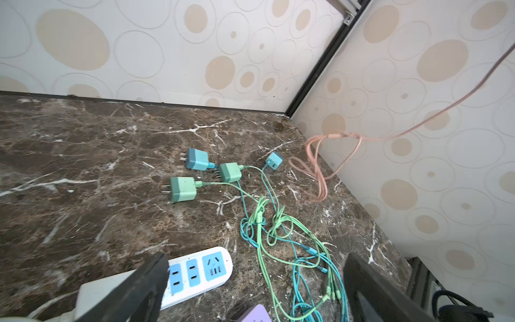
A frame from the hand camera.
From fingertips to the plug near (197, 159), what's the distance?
34.1 centimetres
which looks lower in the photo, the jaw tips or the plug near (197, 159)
the jaw tips
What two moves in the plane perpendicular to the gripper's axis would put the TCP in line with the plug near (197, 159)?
12.5 centimetres left / 9.1 centimetres down
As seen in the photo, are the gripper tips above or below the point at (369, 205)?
below
